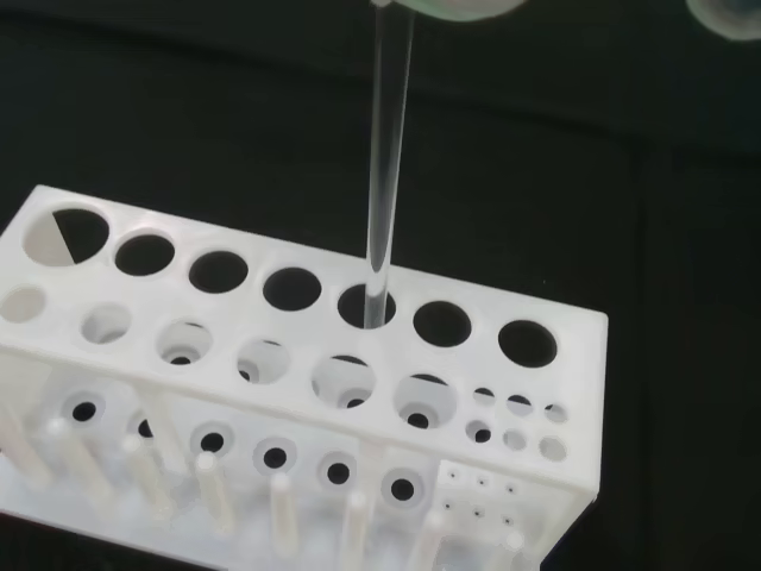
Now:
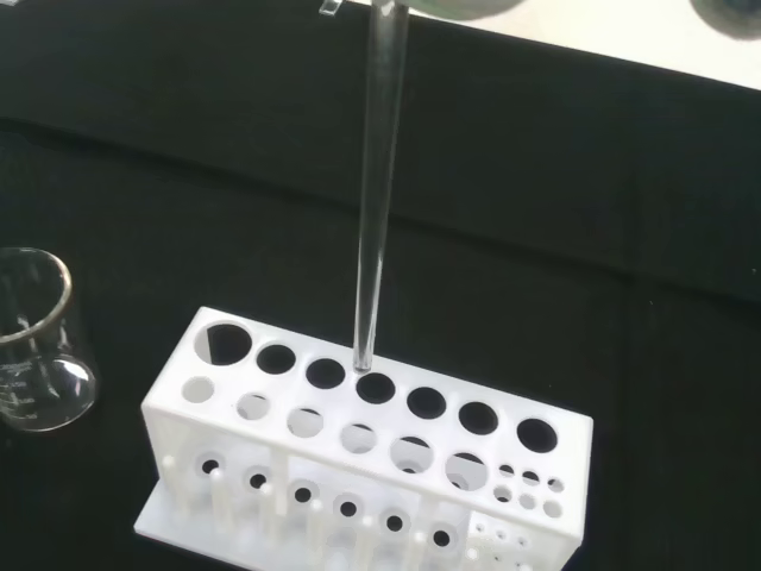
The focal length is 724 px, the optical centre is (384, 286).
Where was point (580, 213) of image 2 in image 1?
[575, 69]
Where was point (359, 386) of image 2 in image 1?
[268, 286]
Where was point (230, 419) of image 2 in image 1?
[68, 344]
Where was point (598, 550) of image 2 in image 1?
[614, 492]
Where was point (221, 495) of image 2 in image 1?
[77, 455]
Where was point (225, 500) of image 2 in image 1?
[86, 460]
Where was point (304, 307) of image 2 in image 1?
[219, 198]
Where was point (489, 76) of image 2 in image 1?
out of view
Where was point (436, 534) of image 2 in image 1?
[396, 484]
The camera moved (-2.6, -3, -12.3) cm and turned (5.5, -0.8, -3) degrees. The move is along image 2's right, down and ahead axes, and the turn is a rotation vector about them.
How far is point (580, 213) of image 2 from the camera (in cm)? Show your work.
In image 1: (575, 69)
Lens distortion: small
Corrected for the turn = (575, 69) rotated by (-5.5, 0.8, 3) degrees = (590, 152)
Shift in y = 152 - 213 = -61 px
Pixels from centre = 152 - 286 = -134 px
Depth = (focal length * move down - pixels from centre * move ahead) / shift = (724 * (-3) - (-134) * (-12.3)) / (-61) = (-2172 - 1648.2) / (-61) = -3820.2 / (-61) = 62.6 cm
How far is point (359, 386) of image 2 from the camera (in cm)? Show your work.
In image 1: (268, 286)
Lens distortion: small
Corrected for the turn = (268, 286) rotated by (-5.5, 0.8, 3) degrees = (276, 350)
Shift in x = 276 - 359 = -83 px
Pixels from centre = 276 - 384 = -108 px
Depth = (focal length * move right - pixels from centre * move ahead) / shift = (724 * (-2.6) - (-108) * (-12.3)) / (-83) = (-1882.4 - 1328.4) / (-83) = -3210.8 / (-83) = 38.7 cm
